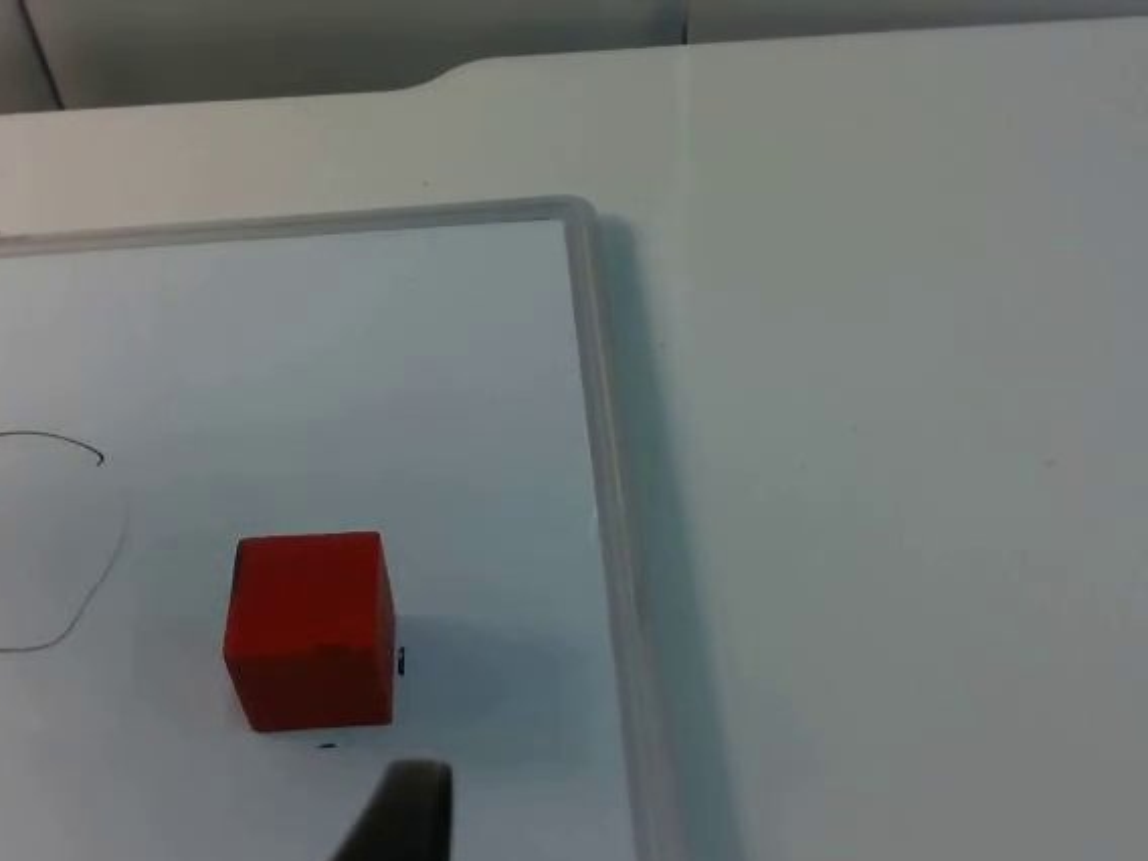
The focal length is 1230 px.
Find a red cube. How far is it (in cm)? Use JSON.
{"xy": [312, 625], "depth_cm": 40.0}
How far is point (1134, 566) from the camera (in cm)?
46.6
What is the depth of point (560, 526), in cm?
48.9
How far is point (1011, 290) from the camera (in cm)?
57.3
